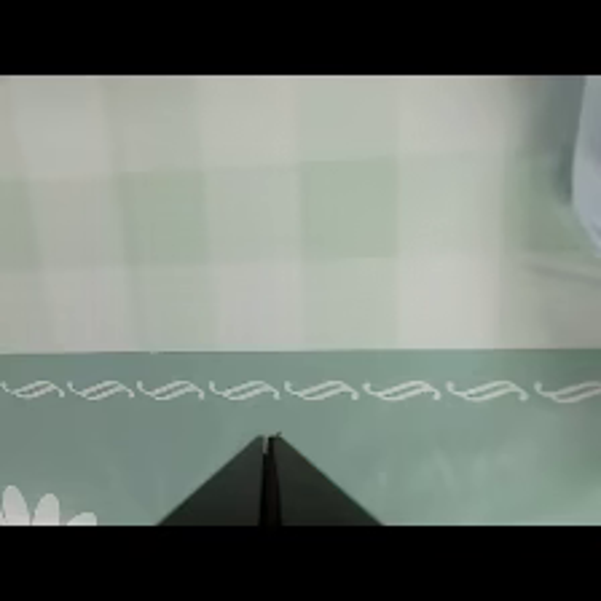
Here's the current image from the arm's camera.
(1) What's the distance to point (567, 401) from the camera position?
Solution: 271 mm.
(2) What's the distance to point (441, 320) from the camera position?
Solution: 270 mm.
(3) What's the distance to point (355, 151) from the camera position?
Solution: 256 mm.
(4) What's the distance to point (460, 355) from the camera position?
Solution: 273 mm.
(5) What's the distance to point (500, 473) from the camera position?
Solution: 286 mm.
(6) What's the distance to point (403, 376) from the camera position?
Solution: 281 mm.
